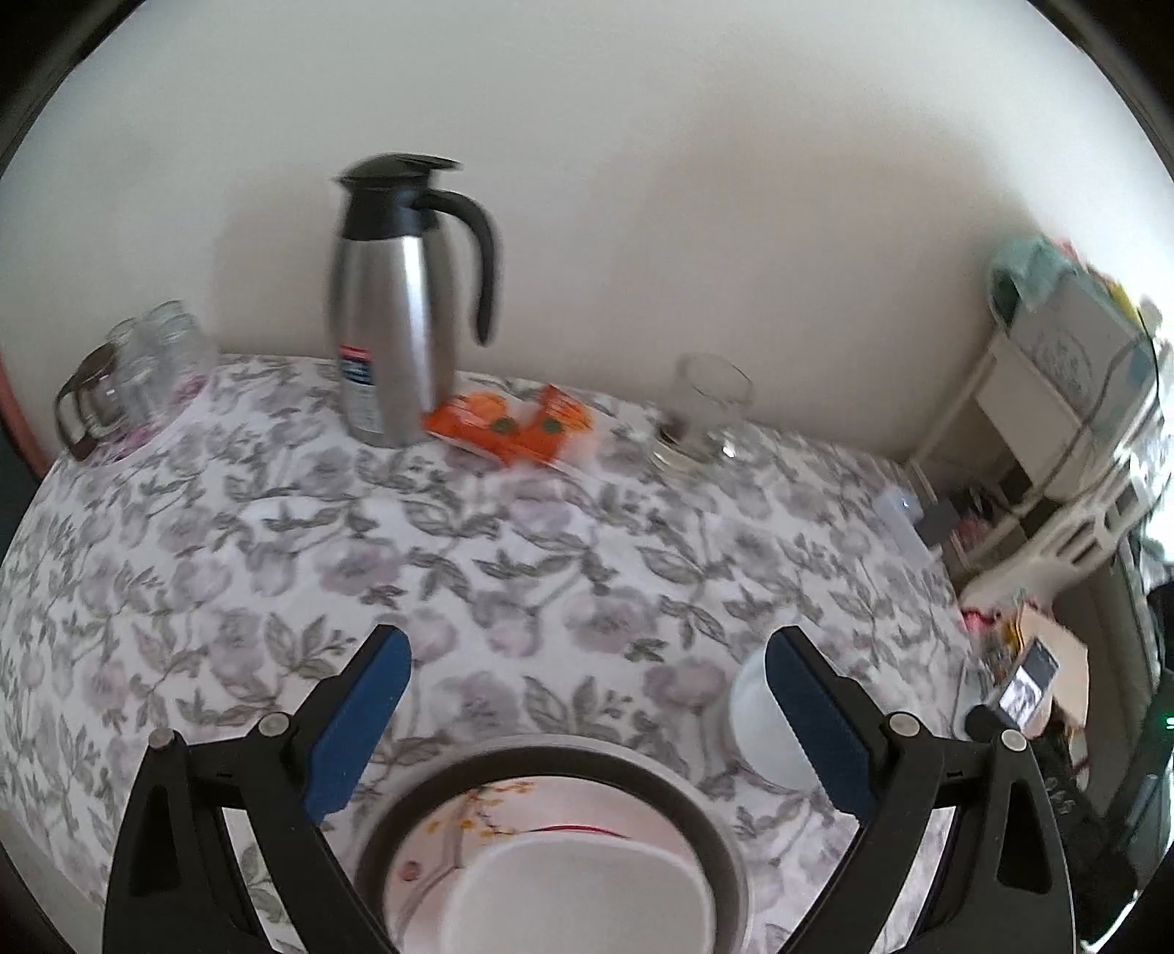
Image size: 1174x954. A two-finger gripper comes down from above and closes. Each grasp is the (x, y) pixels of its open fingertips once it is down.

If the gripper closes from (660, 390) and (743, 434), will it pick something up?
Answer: Yes

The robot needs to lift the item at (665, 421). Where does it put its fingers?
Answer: [[666, 381], [748, 421]]

